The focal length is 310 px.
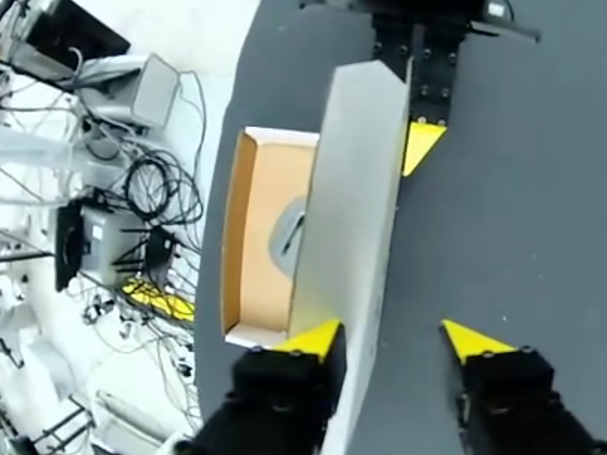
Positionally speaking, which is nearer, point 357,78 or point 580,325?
point 357,78

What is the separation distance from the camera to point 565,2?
0.22m

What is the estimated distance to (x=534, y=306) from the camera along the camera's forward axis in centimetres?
26.2

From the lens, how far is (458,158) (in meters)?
0.27

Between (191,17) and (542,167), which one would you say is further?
(191,17)

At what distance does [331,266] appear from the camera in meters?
0.14

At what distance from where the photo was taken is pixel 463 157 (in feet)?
0.89

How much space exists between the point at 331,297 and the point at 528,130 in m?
0.28

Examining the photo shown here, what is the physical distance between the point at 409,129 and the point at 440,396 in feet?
0.96

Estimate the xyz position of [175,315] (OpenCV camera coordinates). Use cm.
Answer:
(-55.1, 36.1, 119.5)

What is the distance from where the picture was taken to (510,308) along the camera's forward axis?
0.27m

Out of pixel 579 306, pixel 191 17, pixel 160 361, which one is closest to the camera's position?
pixel 579 306

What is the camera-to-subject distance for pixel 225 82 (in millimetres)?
1024

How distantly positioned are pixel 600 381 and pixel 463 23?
470 mm

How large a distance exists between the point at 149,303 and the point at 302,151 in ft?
3.98

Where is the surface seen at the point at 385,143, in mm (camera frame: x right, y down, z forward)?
(35, -37, 131)

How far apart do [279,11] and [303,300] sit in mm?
324

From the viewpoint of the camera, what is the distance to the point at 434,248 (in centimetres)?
28.2

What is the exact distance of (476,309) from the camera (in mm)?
276

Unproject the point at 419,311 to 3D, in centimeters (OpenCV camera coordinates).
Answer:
(11.2, 8.5, 28.8)

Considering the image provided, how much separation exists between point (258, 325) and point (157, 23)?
5.124 feet

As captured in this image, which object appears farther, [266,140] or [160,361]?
[160,361]

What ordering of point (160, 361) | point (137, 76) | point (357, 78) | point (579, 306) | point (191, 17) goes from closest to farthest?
point (357, 78)
point (579, 306)
point (137, 76)
point (191, 17)
point (160, 361)
